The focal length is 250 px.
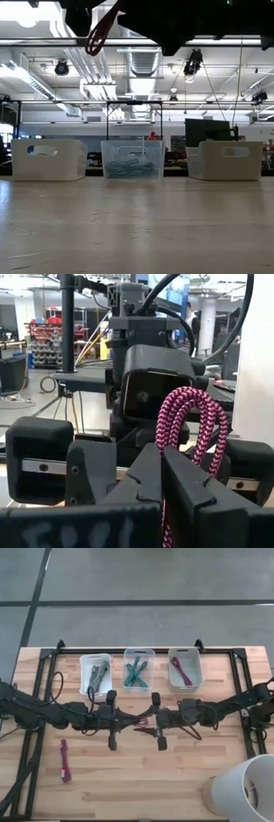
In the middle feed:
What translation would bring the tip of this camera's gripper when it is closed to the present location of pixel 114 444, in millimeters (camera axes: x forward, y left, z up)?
(45, 26, -1)

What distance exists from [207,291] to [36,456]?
4956mm

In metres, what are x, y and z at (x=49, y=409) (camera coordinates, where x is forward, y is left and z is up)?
(3.538, 1.253, 0.026)

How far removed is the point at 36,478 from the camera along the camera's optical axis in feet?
0.550

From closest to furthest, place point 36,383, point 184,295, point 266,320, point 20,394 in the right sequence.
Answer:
point 266,320 → point 184,295 → point 20,394 → point 36,383

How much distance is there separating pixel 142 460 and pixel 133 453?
9.2 centimetres

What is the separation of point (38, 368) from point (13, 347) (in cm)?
75.9

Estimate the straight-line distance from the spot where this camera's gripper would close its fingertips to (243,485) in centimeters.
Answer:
9.5

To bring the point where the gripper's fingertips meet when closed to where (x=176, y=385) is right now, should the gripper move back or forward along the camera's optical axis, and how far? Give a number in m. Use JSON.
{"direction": "forward", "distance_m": 0.053}

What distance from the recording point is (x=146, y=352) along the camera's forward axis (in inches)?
6.68

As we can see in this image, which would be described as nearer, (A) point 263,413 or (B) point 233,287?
(A) point 263,413

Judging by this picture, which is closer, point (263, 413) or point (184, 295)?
point (263, 413)

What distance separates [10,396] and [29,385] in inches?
29.70

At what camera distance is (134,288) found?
37.1 cm

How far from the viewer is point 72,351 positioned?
0.986m

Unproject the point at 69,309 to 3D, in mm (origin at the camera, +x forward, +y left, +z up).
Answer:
(927, 255, 380)

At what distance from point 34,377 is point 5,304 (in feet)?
4.732

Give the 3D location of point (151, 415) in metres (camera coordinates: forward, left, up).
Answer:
(0.177, -0.010, -0.003)

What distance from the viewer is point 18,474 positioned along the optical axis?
0.163 meters

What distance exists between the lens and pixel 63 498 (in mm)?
176

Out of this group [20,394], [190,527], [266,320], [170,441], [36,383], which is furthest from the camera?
[36,383]

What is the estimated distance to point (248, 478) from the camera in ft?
0.559

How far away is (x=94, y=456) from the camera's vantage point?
148 mm

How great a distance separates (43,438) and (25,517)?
0.420 feet

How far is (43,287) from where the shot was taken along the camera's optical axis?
4.804m

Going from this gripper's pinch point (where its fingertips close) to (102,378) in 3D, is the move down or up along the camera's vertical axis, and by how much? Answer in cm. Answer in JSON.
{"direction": "up", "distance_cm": 14.6}

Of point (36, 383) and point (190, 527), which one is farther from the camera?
point (36, 383)
